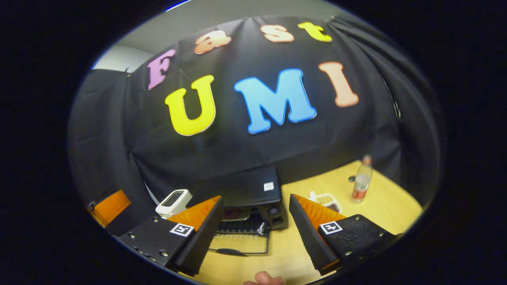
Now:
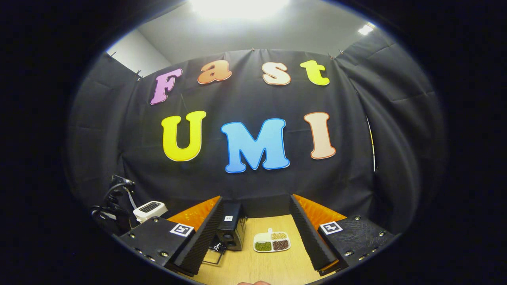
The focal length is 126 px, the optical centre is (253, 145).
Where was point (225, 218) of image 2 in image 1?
[265, 187]
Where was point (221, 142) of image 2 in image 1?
[237, 102]
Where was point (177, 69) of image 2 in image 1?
[169, 51]
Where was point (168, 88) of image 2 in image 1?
[164, 69]
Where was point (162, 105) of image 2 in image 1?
[161, 86]
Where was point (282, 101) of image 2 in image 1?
[292, 54]
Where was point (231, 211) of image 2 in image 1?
[265, 178]
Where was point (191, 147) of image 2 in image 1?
[205, 115]
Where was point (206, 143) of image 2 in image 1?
[220, 107]
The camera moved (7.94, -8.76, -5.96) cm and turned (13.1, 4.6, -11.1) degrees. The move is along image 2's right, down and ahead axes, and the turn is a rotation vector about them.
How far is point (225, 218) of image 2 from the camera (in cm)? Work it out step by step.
Same point in image 1: (265, 187)
Lens distortion: too large to triangulate
Depth by eye ≈ 42.3 cm
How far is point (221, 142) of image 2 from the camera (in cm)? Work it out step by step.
Same point in image 1: (237, 102)
Lens distortion: too large to triangulate
Depth by eye ≈ 61.5 cm
